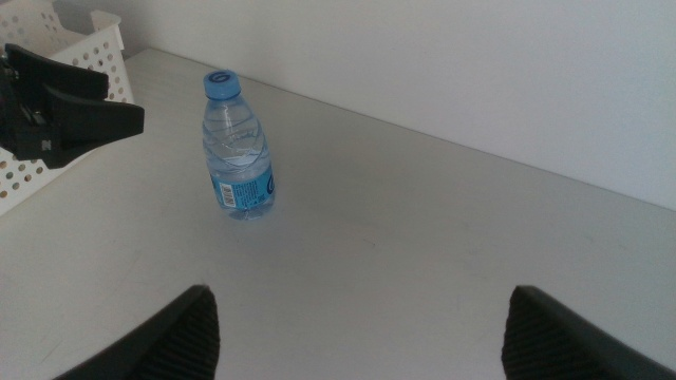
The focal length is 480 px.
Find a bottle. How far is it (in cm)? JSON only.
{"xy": [233, 136], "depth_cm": 46.2}
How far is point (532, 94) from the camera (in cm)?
54.2
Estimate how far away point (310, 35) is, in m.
0.637
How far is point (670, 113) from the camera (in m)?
0.484
